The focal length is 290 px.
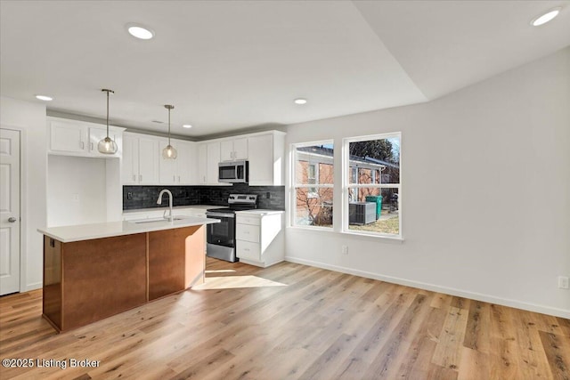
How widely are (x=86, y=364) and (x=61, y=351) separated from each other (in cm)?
36

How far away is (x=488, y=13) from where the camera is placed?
76.9 inches

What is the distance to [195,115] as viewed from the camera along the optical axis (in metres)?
4.32

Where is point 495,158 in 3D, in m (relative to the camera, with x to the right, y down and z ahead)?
(2.32, -0.34, 3.20)

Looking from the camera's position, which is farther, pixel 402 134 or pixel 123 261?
pixel 402 134

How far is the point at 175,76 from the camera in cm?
280

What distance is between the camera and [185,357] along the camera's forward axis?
86.8 inches

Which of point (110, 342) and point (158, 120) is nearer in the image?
point (110, 342)

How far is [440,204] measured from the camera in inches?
140

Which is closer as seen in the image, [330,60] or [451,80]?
[330,60]

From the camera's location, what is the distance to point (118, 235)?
9.13 ft

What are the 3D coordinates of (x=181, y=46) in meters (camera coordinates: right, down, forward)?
(-0.78, -1.08, 2.19)

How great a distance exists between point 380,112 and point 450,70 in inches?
48.2

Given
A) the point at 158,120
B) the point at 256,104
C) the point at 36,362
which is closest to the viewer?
the point at 36,362

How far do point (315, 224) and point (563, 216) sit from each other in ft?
9.74

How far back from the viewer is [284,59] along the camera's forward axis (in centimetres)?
241

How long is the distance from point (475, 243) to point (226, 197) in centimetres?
443

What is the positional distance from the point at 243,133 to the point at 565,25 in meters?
4.43

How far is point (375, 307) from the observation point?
10.3 ft

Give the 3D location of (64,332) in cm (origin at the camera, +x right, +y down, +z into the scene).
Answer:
(-196, 126, 257)

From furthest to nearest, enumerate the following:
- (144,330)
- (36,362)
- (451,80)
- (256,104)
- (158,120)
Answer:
(158,120)
(256,104)
(451,80)
(144,330)
(36,362)

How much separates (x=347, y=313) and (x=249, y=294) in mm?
1183

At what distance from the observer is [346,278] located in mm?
4113
